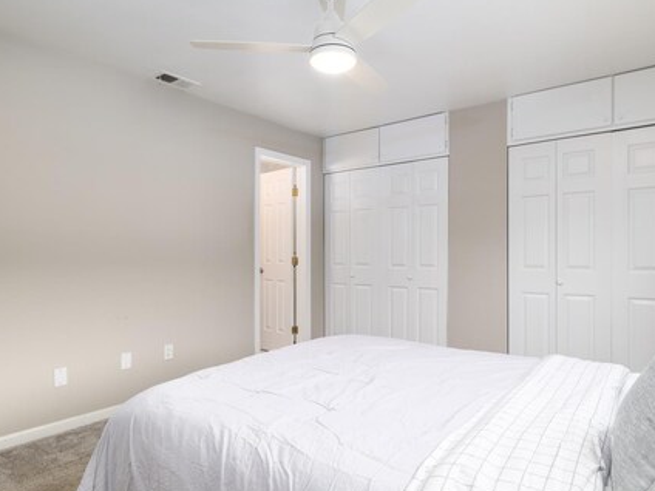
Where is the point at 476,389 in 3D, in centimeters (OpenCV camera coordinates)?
(56, 55, 150)

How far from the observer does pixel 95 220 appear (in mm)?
3082

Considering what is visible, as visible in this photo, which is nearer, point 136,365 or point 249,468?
point 249,468

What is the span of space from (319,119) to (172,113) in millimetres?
1335

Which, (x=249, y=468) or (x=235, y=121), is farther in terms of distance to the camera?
(x=235, y=121)

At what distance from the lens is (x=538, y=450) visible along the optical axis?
3.09 feet

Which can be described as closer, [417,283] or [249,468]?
[249,468]

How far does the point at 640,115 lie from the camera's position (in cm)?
286

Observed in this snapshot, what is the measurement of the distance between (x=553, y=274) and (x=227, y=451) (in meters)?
2.96

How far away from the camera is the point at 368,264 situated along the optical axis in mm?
4368

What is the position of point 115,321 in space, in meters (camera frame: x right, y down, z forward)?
(-1.52, 0.57, 3.14)

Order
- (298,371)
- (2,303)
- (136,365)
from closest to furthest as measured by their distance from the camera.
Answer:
(298,371) → (2,303) → (136,365)

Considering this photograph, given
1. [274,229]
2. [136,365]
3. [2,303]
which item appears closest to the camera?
[2,303]

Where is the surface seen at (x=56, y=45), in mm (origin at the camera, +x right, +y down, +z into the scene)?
(-1696, -1252, 2903)

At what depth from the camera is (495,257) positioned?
139 inches

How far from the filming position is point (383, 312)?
422cm

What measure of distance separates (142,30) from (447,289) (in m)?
3.00

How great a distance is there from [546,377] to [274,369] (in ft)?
3.63

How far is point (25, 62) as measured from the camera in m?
2.84

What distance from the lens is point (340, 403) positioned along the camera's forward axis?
4.50ft

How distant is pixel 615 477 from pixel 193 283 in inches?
130

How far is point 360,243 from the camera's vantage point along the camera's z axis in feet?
14.6

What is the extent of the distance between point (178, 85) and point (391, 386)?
2.96 m
